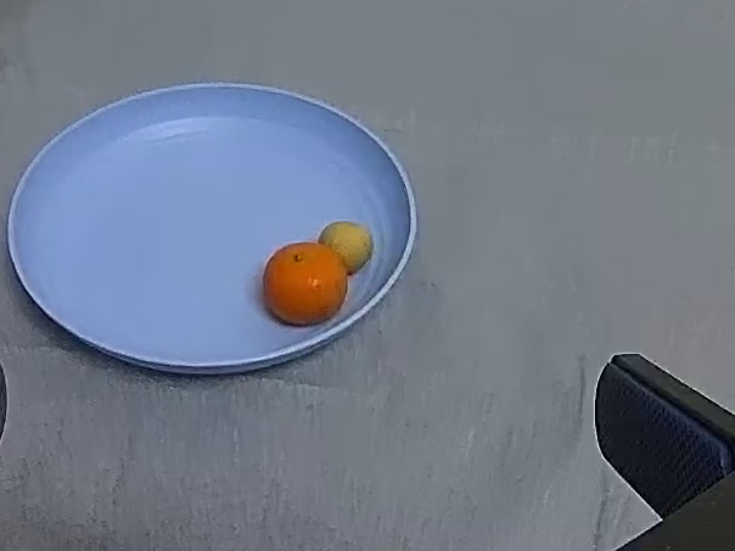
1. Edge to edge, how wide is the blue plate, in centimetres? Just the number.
20.0
